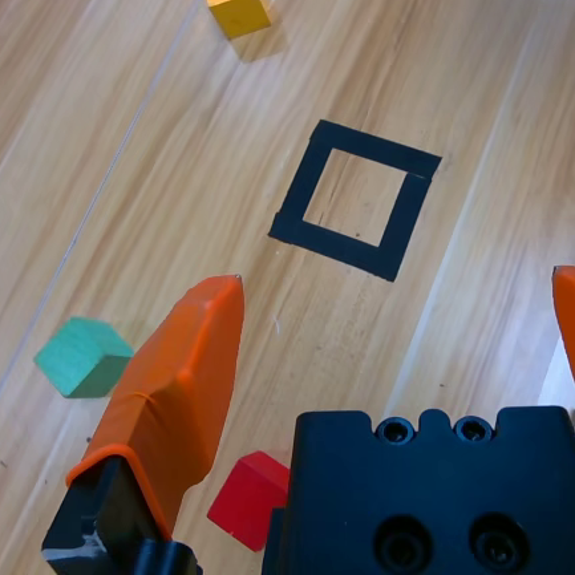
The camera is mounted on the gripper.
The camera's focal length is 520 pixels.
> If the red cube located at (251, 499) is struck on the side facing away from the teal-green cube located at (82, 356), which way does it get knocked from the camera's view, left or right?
left
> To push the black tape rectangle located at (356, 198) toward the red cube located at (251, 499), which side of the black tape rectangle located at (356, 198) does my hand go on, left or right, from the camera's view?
right
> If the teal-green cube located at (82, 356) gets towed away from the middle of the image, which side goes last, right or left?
right
